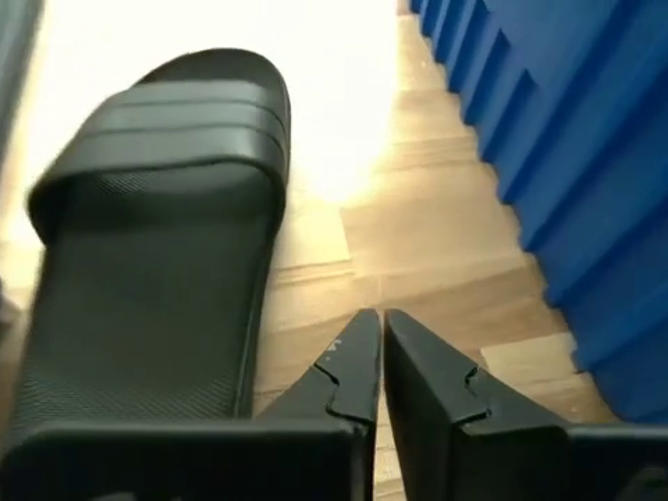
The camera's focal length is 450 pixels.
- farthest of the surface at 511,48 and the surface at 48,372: surface at 511,48
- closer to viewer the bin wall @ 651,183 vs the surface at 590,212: bin wall @ 651,183
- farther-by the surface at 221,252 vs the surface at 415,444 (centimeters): 11.7
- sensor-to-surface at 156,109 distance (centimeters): 19.5
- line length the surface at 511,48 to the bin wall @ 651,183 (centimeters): 11.3
